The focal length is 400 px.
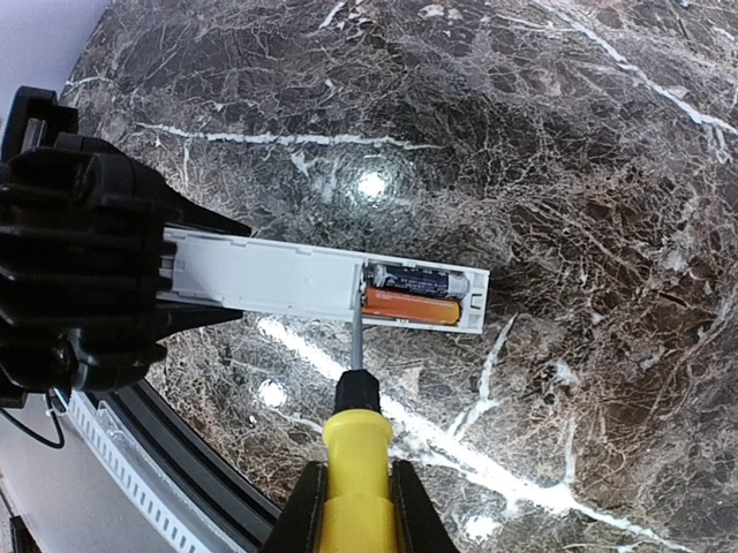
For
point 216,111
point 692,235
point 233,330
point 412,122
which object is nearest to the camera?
point 692,235

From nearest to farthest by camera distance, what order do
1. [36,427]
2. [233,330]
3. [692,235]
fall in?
[692,235]
[233,330]
[36,427]

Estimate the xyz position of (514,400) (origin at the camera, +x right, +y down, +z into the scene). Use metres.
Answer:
(0.078, 0.061, 0.180)

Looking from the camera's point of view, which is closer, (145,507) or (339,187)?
(339,187)

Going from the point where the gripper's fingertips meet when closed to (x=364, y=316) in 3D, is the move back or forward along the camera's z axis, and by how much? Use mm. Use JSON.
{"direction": "forward", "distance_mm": 70}

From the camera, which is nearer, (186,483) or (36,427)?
(186,483)

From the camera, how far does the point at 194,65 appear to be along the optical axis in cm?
28.6

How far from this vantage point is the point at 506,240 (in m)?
0.187

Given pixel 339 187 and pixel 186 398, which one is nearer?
pixel 339 187

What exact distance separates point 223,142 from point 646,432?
0.318 metres

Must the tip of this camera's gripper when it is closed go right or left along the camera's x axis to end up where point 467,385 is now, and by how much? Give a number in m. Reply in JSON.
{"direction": "right", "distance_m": 0.055}

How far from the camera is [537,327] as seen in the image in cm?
17.8

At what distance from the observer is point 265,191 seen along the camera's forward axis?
244 mm

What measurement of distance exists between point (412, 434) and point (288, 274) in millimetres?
111

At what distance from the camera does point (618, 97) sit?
0.165 meters

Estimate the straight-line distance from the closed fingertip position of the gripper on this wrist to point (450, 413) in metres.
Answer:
0.110

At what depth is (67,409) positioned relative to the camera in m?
0.330

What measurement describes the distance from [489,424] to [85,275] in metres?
0.190

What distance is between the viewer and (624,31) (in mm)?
163

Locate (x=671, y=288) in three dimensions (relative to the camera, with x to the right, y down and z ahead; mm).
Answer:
(154, 6, 152)

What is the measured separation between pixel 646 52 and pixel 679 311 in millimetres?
145

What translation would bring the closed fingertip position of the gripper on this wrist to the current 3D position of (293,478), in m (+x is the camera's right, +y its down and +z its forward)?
(-0.041, 0.074, 0.130)

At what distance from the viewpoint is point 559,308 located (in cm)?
17.5

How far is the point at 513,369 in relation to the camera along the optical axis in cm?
18.1

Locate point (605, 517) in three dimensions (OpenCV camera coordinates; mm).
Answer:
(131, 127, 153)

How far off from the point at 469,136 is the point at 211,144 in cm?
18.3

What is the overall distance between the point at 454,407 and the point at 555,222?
10.6cm
